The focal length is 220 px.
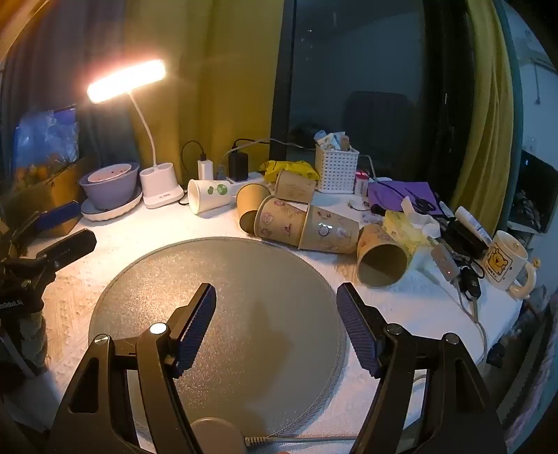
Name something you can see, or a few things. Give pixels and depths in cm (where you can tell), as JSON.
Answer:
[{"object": "lit desk lamp", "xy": [127, 80], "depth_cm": 26.0}, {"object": "round grey mat", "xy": [230, 308], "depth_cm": 23.0}, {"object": "plate", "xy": [115, 212], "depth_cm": 37.4}, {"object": "bear mug", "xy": [503, 260]}, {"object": "white basket", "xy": [336, 168], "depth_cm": 50.7}]

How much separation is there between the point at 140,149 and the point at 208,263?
1.288ft

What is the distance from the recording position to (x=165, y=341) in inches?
2.56

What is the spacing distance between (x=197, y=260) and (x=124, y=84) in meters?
0.379

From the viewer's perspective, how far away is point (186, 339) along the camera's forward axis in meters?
0.070

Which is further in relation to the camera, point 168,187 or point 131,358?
point 168,187

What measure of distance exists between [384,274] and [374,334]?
23.9 centimetres

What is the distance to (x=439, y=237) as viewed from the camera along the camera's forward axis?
11.65 inches

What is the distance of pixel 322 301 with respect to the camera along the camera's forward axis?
0.815ft

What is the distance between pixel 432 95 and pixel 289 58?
2.746 feet

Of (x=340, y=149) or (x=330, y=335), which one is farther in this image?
(x=340, y=149)

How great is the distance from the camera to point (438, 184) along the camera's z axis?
0.884m

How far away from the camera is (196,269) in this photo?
276mm

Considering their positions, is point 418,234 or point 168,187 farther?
point 168,187

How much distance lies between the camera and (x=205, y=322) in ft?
0.304

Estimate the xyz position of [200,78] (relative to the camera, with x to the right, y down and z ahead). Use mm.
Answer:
(-189, -376, 414)

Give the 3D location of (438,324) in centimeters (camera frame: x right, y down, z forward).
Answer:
(21.4, 12.5, 20.4)

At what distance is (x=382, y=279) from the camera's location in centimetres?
27.3
